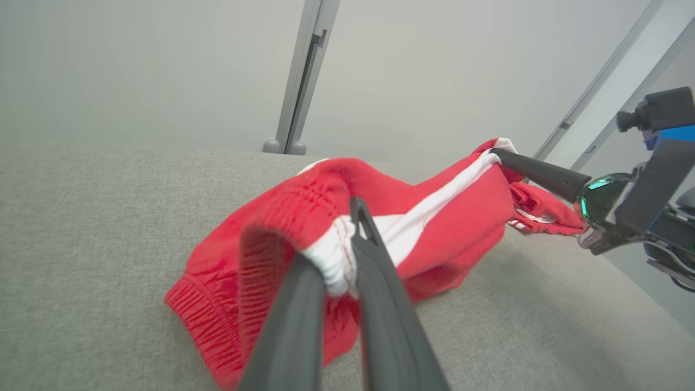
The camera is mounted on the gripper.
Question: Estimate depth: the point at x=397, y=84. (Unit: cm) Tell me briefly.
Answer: The depth of the point at x=397, y=84 is 67.6 cm.

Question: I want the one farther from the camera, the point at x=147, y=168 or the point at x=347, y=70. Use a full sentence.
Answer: Between the point at x=147, y=168 and the point at x=347, y=70, the one lying at greater depth is the point at x=347, y=70.

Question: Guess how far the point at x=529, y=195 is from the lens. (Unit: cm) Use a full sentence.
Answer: The camera is separated from the point at x=529, y=195 by 41.4 cm.

